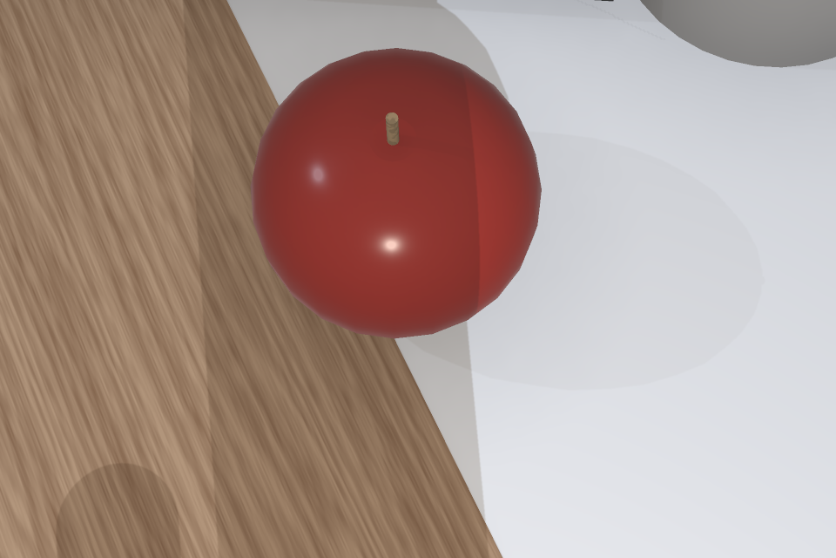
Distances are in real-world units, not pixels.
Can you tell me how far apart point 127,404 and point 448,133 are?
0.112 metres

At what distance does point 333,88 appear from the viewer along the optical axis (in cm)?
20.7

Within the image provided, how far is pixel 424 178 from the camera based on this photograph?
0.198m

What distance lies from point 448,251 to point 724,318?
92mm

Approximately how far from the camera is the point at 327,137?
0.201m

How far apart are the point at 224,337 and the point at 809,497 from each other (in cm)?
15.4

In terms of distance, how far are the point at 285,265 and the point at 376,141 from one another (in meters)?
0.036

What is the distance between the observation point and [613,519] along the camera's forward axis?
0.786ft

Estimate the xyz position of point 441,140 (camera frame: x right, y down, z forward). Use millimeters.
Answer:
(5, -29, 200)

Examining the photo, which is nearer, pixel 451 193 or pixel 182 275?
pixel 451 193

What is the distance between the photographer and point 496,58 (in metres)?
0.275

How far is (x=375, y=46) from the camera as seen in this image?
0.276m

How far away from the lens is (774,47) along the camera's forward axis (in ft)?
0.866

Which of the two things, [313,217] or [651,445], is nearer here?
[313,217]

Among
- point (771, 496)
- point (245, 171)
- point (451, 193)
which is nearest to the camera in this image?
point (451, 193)

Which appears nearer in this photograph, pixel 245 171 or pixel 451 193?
pixel 451 193

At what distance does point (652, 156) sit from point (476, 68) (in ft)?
0.182

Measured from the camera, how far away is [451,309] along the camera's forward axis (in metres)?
0.213

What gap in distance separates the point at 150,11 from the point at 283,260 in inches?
4.34

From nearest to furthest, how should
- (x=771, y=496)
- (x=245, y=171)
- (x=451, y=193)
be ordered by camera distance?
(x=451, y=193), (x=771, y=496), (x=245, y=171)

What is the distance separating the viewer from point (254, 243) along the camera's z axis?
0.259 metres

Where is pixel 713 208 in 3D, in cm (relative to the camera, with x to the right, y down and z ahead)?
(8.1, -1.9, 26.2)

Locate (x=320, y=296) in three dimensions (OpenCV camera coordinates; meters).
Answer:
(-0.021, 0.004, 0.211)
